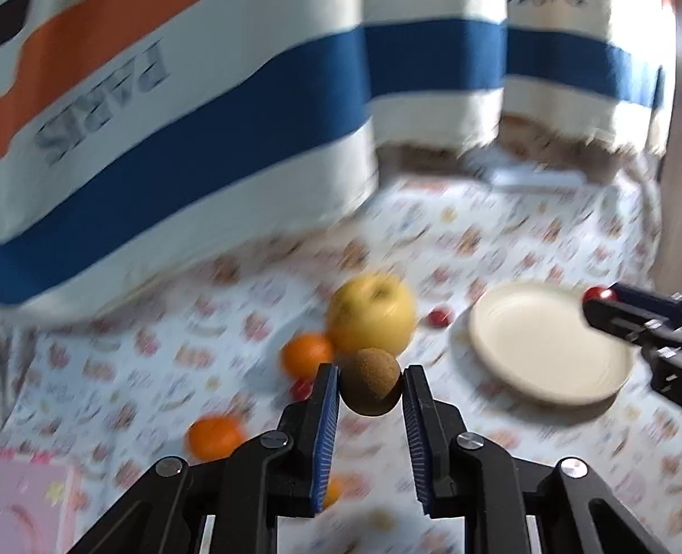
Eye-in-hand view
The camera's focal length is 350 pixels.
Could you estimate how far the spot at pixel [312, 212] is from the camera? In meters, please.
Roughly 0.216 m from the viewpoint.
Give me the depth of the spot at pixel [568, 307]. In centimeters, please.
Roughly 36.9 cm from the viewpoint.
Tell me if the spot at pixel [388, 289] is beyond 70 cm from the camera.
No
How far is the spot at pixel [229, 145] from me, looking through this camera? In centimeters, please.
About 22.1 cm.
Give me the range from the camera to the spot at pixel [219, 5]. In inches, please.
About 6.7 in.
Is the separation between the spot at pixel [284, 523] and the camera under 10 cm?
No
